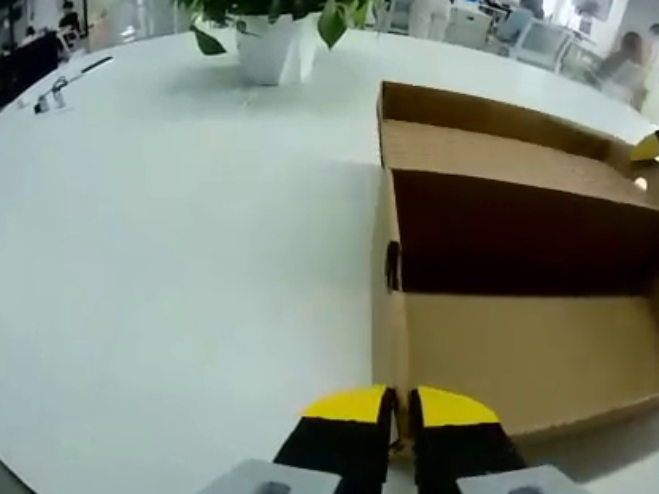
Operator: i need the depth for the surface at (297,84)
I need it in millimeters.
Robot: 526 millimetres
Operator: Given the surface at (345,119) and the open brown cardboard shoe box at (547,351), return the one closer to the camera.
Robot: The open brown cardboard shoe box at (547,351)
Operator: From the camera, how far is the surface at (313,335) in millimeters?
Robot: 224 millimetres
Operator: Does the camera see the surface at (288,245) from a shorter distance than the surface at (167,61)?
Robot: Yes
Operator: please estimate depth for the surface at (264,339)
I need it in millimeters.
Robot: 221 millimetres
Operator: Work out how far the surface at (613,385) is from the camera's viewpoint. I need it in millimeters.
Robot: 163 millimetres
